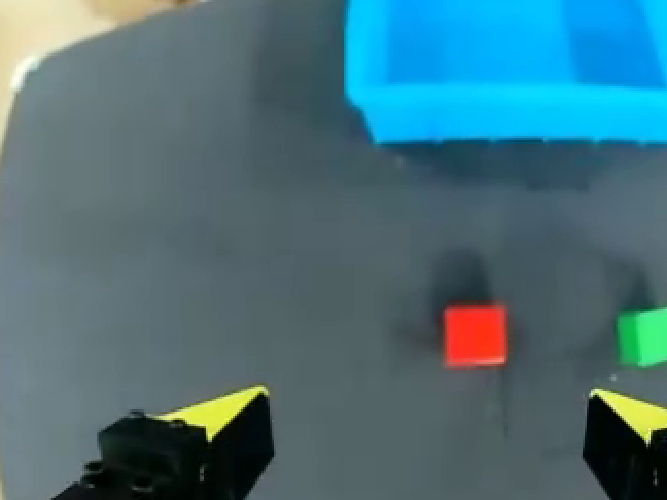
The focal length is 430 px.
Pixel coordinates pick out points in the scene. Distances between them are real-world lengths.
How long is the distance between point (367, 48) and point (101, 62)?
0.902 ft

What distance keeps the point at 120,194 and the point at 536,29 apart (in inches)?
12.92

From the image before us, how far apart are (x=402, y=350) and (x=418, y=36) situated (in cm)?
21.0

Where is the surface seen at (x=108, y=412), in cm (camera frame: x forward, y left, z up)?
(28.2, 17.7, -12.0)

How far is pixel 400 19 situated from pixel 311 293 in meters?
0.199

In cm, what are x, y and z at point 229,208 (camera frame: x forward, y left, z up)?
(28.1, 6.9, 2.6)

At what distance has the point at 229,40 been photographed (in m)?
0.309

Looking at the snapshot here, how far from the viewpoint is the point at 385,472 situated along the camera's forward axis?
0.236 meters

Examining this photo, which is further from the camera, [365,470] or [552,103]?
[365,470]

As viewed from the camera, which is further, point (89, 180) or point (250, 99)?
point (89, 180)

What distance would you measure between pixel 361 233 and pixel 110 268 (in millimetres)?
191

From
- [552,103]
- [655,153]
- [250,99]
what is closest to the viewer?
[552,103]

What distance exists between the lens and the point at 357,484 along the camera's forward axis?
0.238m

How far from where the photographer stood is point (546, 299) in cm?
23.0

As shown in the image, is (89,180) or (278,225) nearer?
(278,225)

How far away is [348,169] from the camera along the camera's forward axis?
26.8cm

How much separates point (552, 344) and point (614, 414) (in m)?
0.172

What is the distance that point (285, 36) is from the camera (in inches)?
11.74

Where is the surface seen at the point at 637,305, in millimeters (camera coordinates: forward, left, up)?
(215, -181, -36)

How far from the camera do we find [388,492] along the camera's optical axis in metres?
0.234

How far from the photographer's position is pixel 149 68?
12.60 inches

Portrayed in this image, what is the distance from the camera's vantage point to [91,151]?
1.045 ft

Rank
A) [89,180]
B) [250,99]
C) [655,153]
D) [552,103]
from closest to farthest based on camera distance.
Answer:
[552,103] < [655,153] < [250,99] < [89,180]
